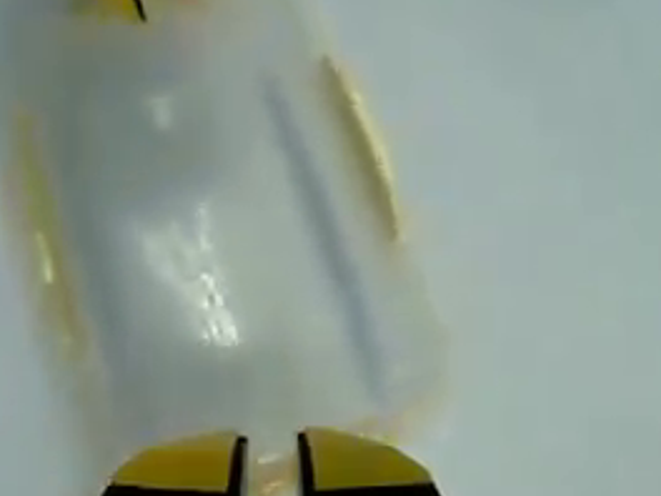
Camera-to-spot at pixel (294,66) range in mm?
The camera is 257 millimetres from the spot at pixel (294,66).
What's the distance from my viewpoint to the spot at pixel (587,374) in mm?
The depth is 251 millimetres.
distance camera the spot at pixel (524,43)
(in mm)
Looks like 293 millimetres.
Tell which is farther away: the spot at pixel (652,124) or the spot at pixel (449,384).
The spot at pixel (652,124), I'd say.
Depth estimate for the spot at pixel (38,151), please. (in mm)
Around 220 millimetres.
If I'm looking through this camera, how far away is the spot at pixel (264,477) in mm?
Estimated at 210 millimetres.
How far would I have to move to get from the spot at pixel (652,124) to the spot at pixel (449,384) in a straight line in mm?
Best guess: 224 millimetres.
